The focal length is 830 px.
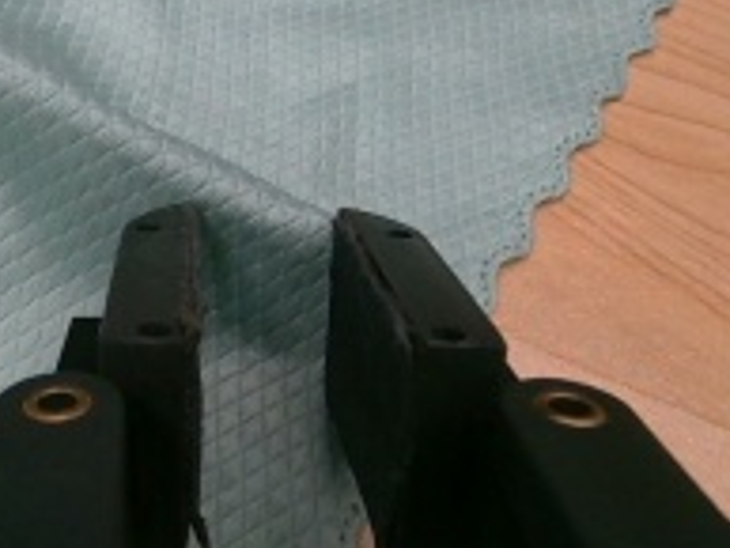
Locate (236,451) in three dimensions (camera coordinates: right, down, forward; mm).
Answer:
(-15, 20, 92)

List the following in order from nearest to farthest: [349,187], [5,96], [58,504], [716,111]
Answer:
[58,504] < [5,96] < [349,187] < [716,111]

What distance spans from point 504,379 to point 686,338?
0.064 meters

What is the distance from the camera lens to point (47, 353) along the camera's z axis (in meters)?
0.093

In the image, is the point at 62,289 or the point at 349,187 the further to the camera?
the point at 349,187

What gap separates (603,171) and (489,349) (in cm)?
7.8

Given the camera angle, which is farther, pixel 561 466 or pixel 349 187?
pixel 349 187

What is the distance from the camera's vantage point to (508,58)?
14.9cm

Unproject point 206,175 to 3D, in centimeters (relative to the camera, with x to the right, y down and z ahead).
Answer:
(-1.8, -1.1, 9.2)

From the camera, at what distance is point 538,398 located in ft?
0.237

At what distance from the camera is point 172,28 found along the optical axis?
138mm

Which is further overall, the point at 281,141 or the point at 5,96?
the point at 281,141

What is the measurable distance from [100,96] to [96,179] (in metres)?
0.042

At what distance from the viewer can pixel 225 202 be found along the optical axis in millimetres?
92

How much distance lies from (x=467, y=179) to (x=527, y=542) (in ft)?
0.255

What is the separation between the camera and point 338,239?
91mm

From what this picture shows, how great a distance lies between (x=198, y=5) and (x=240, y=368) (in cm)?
7.6

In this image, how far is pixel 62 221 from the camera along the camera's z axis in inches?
3.65

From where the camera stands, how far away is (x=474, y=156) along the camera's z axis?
0.449 ft

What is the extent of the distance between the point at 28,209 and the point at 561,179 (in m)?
0.083

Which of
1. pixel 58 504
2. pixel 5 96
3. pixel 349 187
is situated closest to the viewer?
pixel 58 504

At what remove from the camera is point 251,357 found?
3.81 inches

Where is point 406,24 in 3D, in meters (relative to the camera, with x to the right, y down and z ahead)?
(0.007, -0.044, 0.149)
